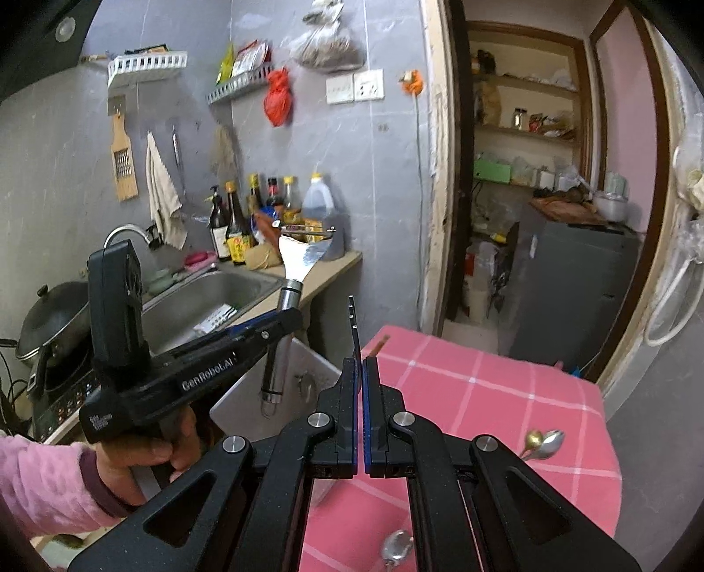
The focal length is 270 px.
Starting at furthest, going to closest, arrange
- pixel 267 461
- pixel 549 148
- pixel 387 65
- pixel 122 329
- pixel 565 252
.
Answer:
1. pixel 549 148
2. pixel 565 252
3. pixel 387 65
4. pixel 122 329
5. pixel 267 461

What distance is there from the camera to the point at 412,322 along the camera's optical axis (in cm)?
86.9

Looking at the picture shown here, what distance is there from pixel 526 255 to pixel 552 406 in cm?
96.8

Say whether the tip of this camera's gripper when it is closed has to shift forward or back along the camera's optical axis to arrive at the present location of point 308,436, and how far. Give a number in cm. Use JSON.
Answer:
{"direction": "back", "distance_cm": 6.3}

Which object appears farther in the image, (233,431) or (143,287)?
(143,287)

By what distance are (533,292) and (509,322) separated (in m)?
0.350

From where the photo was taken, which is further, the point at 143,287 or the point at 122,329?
the point at 143,287

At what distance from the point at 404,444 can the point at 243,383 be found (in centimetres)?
18.8

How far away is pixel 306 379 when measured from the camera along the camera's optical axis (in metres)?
0.268

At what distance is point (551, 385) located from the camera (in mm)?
335

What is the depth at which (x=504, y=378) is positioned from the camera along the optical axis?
1.204ft

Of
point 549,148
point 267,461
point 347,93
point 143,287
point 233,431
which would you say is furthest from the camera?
point 549,148

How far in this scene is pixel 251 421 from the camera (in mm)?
218

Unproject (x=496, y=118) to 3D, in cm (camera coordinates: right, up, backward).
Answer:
(95.7, 120.0, -133.5)

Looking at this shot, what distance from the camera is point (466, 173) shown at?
128.1 centimetres

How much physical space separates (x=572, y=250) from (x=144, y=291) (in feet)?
5.005

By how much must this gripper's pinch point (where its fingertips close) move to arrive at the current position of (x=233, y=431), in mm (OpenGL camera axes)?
(-103, -78, -65)

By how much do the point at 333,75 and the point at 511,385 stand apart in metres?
0.833

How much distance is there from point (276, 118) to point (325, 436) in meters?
0.847

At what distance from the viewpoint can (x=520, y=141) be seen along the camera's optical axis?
136.0 cm

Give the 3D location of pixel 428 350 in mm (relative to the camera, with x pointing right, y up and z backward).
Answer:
(128, -91, -449)

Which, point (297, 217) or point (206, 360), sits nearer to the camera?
point (206, 360)

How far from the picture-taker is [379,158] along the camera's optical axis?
25.76 inches

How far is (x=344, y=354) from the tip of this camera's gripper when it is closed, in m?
0.998

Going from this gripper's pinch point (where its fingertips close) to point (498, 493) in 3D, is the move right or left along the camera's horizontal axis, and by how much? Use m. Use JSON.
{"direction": "right", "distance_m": 0.032}

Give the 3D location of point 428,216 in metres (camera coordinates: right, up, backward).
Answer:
(0.199, 0.216, -0.678)

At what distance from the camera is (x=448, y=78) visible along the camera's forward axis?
0.486m
